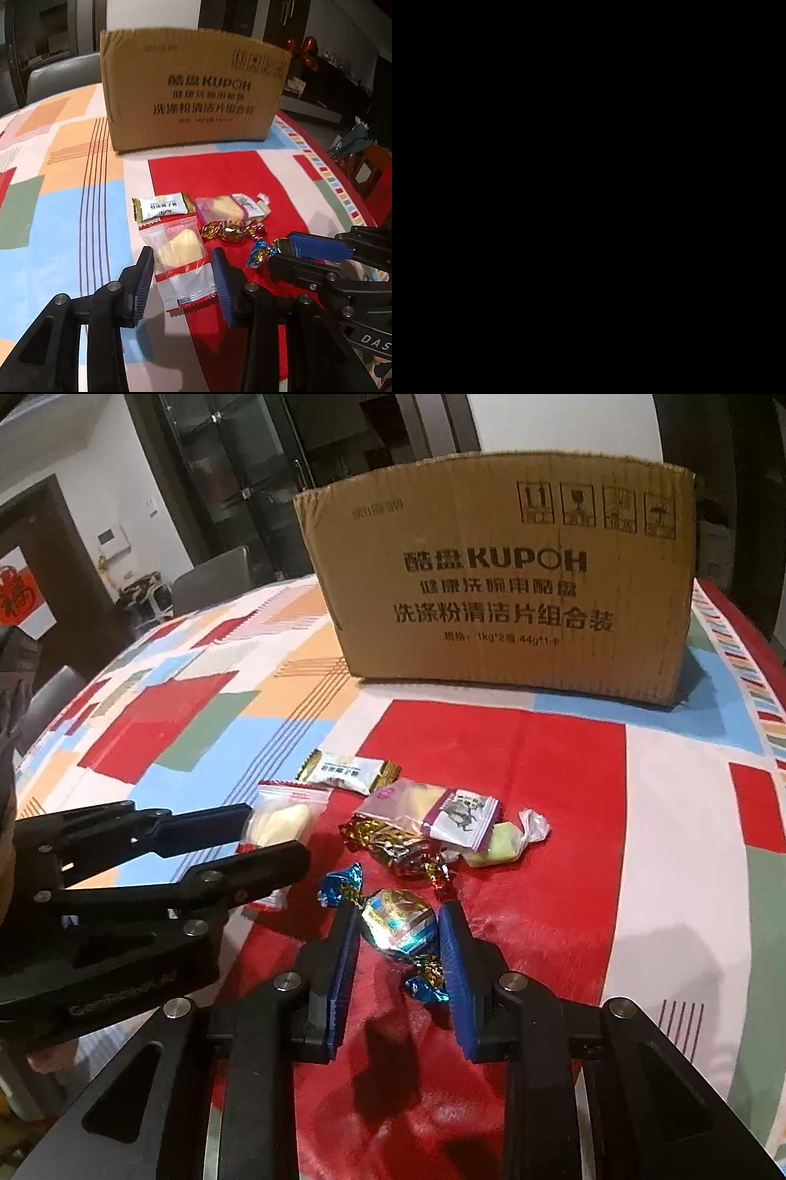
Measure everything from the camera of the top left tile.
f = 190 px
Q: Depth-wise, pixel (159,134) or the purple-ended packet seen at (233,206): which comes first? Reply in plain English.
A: In the comparison between pixel (159,134) and the purple-ended packet seen at (233,206), the closer to the camera is the purple-ended packet seen at (233,206).
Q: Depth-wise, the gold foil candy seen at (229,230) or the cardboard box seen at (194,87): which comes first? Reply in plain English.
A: In the comparison between the gold foil candy seen at (229,230) and the cardboard box seen at (194,87), the closer to the camera is the gold foil candy.
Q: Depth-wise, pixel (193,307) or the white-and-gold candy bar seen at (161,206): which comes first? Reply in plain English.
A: In the comparison between pixel (193,307) and the white-and-gold candy bar seen at (161,206), the closer to the camera is pixel (193,307).
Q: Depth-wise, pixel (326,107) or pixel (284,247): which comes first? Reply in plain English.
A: In the comparison between pixel (326,107) and pixel (284,247), the closer to the camera is pixel (284,247).
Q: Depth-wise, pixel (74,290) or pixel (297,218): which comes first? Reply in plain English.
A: In the comparison between pixel (74,290) and pixel (297,218), the closer to the camera is pixel (74,290).
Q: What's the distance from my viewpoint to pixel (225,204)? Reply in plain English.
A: Seen from the camera, pixel (225,204) lies at a depth of 16.8 centimeters.
